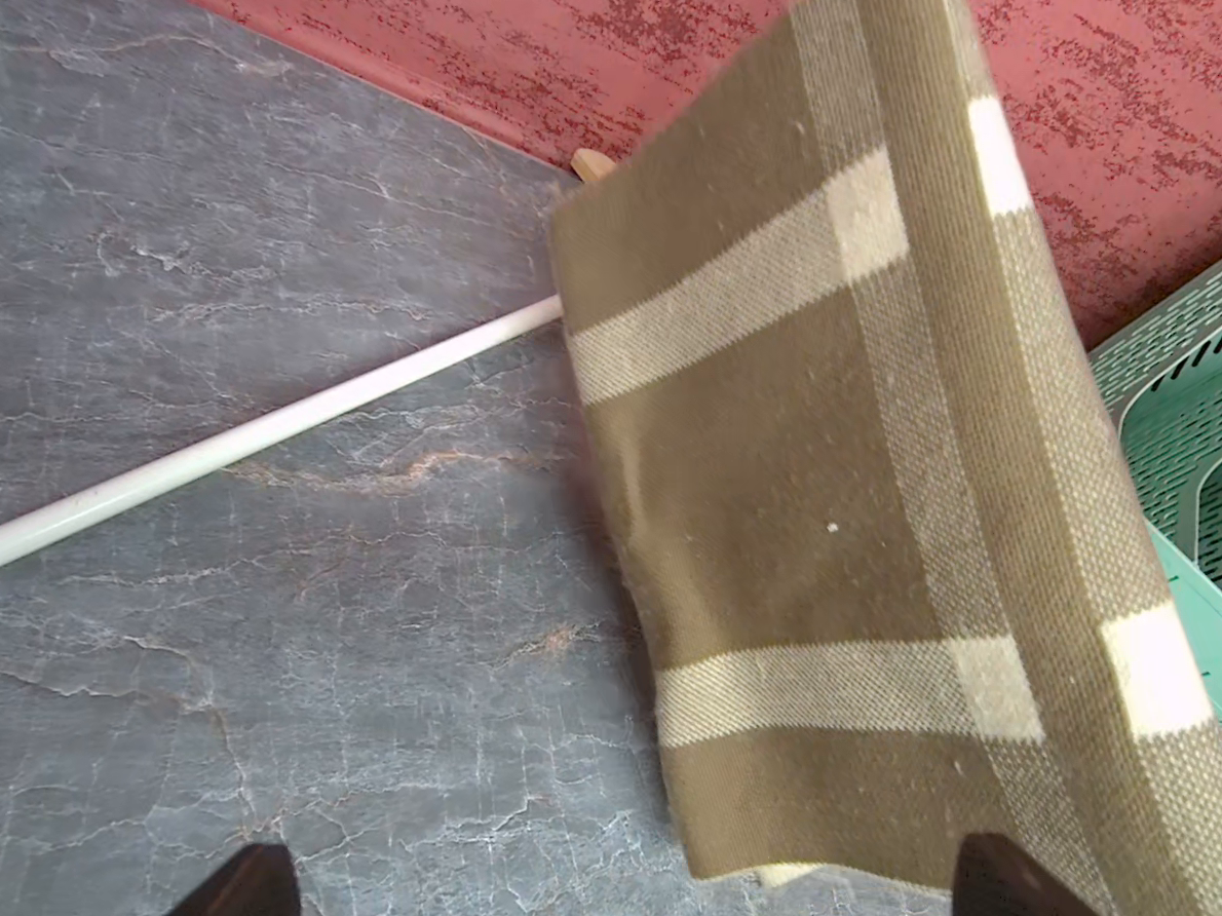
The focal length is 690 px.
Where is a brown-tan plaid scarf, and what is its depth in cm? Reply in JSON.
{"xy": [923, 661], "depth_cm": 22.7}
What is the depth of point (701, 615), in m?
0.298
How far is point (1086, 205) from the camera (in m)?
0.576
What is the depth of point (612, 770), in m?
0.331
